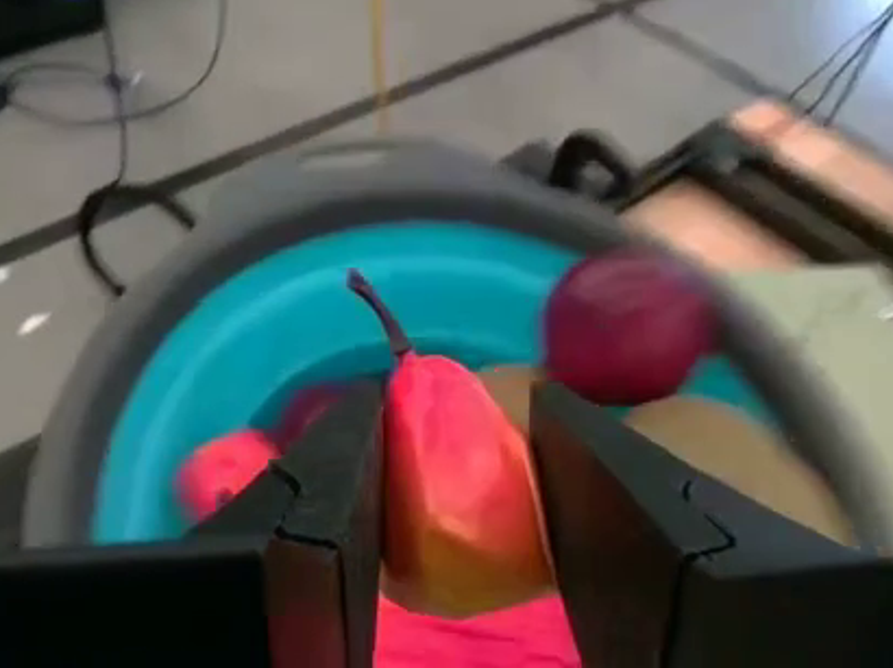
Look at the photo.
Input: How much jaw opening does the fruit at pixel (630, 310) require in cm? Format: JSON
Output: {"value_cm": 4.6}
